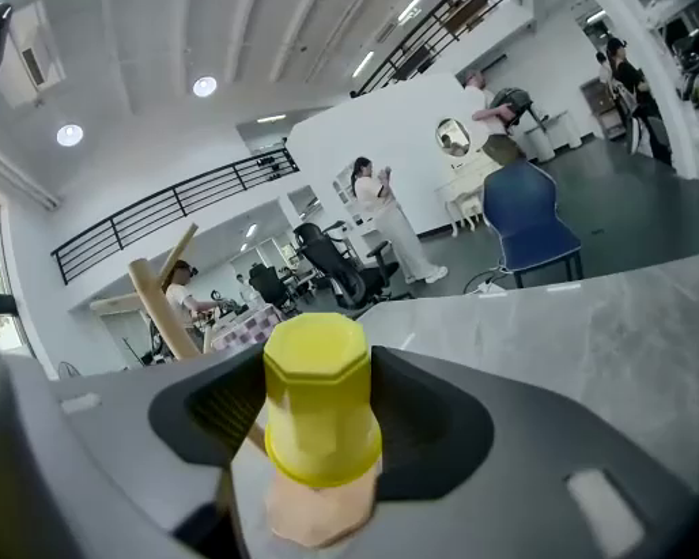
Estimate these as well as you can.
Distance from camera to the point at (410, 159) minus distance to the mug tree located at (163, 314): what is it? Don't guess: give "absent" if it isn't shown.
Depth difference is 2.77 m.
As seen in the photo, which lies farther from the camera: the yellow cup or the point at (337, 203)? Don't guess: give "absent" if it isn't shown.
The point at (337, 203) sits farther back.
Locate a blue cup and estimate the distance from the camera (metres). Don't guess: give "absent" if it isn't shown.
absent
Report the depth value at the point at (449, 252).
2.57 m from the camera.
